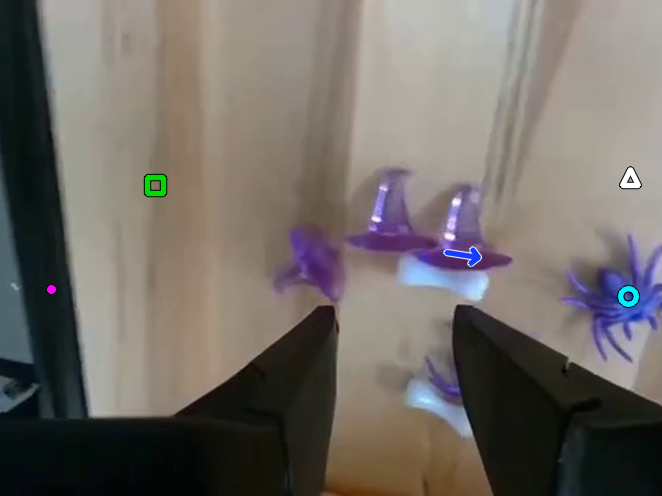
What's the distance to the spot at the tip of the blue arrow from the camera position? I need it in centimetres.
12.0 centimeters
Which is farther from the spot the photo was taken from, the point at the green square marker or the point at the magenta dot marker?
The point at the magenta dot marker
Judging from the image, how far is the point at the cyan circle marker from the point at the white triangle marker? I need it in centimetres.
3.2 centimeters
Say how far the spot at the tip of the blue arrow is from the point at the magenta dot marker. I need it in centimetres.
14.4 centimeters
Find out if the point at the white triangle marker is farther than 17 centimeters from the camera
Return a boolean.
False
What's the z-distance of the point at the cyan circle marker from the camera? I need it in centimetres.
11.5 centimeters
